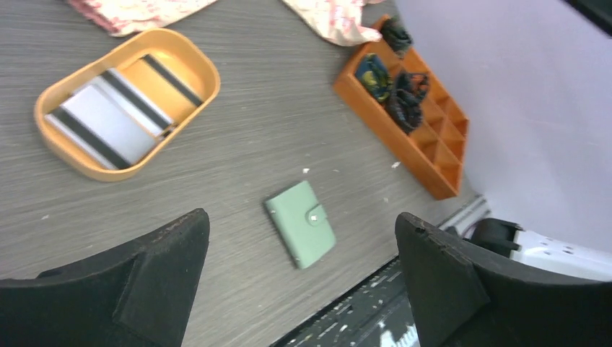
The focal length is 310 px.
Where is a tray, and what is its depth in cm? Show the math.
Location: (160, 43)
Opposite edges: (62, 158), (188, 39)
Apparent span = sqrt((188 - 62)^2 + (158 - 39)^2) = 173 px
Physical span ≈ 18.9 cm
Distance = focal length * physical span / apparent span = 310 * 18.9 / 173 = 33.9 cm
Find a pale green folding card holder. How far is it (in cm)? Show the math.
Location: (294, 207)
Opposite edges: (285, 190), (321, 257)
Apparent span = sqrt((321 - 285)^2 + (257 - 190)^2) = 76 px
Physical span ≈ 10.5 cm
Distance = focal length * physical span / apparent span = 310 * 10.5 / 76 = 42.8 cm
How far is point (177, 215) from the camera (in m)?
0.351
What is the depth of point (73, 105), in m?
0.299
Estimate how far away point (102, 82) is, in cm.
32.2
